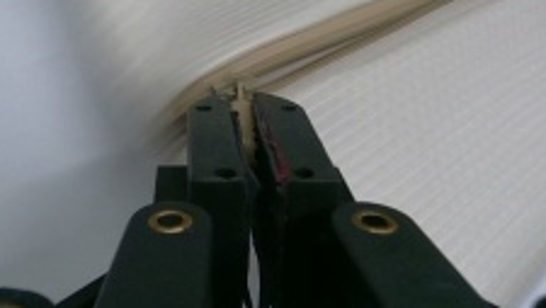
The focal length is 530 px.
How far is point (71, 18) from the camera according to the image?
14.7 cm

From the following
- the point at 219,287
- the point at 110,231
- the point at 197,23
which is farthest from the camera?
the point at 197,23

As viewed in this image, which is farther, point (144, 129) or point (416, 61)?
point (416, 61)

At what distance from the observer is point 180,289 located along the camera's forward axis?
5.9cm

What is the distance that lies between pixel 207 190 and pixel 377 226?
0.077 ft

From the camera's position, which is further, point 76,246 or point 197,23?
point 197,23

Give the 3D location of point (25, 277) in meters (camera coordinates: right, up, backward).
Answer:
(-0.048, -0.024, -0.098)

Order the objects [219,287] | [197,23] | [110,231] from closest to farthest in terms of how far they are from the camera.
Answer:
[219,287], [110,231], [197,23]

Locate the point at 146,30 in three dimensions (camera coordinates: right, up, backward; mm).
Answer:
(-36, 35, -145)

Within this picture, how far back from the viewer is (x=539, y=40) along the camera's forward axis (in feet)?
0.73

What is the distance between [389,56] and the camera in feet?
0.60

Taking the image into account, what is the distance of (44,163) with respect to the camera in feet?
0.38

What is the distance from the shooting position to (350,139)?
157mm

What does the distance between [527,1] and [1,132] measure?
0.21m

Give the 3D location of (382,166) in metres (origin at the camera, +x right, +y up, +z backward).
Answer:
(0.030, -0.003, -0.156)

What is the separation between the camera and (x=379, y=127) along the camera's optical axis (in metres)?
0.17

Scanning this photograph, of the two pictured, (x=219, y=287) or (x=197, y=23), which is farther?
(x=197, y=23)

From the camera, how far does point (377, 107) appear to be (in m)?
0.17

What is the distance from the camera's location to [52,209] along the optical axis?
0.363ft

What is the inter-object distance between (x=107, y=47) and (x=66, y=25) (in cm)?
1.5

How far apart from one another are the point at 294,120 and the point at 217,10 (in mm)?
77
